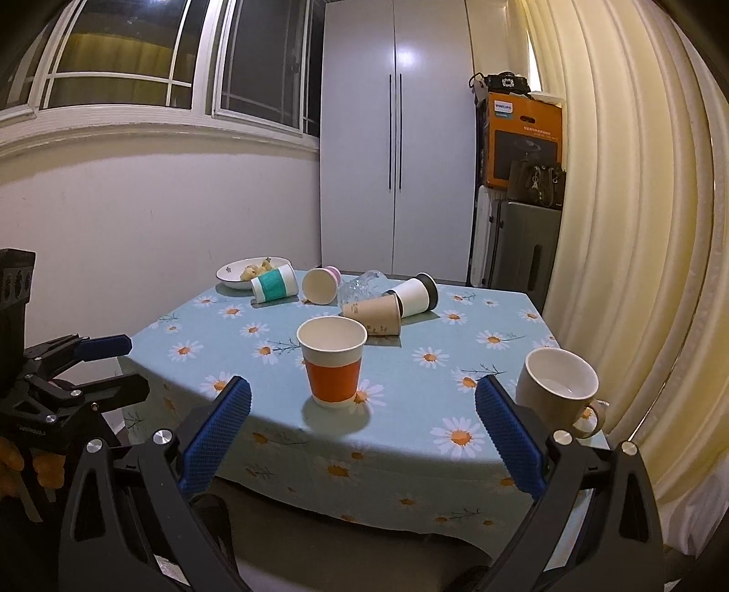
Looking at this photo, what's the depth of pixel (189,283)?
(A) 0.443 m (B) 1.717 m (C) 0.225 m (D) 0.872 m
D
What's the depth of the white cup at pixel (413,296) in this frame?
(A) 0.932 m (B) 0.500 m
B
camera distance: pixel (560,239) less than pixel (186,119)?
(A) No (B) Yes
A
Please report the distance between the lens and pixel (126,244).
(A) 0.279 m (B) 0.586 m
B
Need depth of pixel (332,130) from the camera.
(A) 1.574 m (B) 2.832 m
A
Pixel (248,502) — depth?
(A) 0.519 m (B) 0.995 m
A
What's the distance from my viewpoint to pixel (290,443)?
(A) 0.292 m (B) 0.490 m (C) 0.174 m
A
